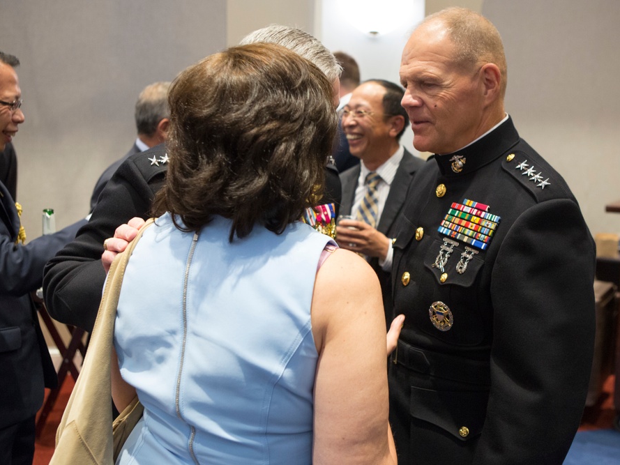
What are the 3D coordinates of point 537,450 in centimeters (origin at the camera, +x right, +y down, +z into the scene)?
(49, 47, 133)

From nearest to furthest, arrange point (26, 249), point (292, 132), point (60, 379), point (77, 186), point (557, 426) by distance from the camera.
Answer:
point (292, 132)
point (557, 426)
point (26, 249)
point (60, 379)
point (77, 186)

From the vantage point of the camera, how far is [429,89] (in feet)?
5.18

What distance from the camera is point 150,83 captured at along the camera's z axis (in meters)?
4.23

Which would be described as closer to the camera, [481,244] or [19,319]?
[481,244]

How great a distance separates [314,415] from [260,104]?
1.55 ft

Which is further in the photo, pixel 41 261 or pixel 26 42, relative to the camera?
pixel 26 42

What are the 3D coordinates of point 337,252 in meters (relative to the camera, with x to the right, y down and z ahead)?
(0.04, 0.03, 0.92)

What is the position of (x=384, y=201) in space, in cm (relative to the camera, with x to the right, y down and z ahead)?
(37, -15, 301)

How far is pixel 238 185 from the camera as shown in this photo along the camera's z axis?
3.00 feet

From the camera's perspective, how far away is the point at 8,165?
3677 mm

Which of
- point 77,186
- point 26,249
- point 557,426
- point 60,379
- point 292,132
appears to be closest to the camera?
point 292,132

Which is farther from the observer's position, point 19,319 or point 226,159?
point 19,319

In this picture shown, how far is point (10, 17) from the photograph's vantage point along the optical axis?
13.6 feet

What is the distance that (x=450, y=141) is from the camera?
5.28 feet

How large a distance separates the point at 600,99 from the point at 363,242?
3324 mm

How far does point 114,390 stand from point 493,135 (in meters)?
1.08

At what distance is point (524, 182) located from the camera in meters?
1.43

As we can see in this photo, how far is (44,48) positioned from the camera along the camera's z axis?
4.18 meters

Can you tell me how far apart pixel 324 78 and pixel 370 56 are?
3872 millimetres

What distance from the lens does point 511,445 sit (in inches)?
52.3

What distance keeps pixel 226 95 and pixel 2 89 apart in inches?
57.8

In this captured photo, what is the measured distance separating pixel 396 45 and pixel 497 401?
374 cm
